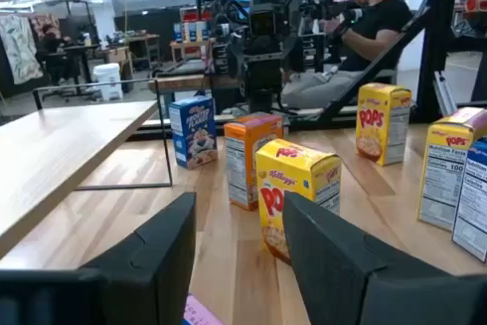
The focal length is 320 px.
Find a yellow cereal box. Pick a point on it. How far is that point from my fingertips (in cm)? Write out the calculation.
Where the fingertips would meet: at (244, 208), depth ≈ 11.0 cm
Yellow cereal box: at (384, 98), depth ≈ 50.5 cm
Forward = object depth - fingertip depth = 50.5 - 11.0 = 39.5 cm
Right of the fingertips ≈ 25.7 cm
Down from the fingertips ≈ -10.3 cm
Distance = √(forward² + right² + down²) = √(39.5² + 25.7² + (-10.3)²) = 48.2 cm
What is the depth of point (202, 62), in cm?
205.5
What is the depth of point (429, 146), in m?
0.35
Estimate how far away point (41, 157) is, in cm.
29.8
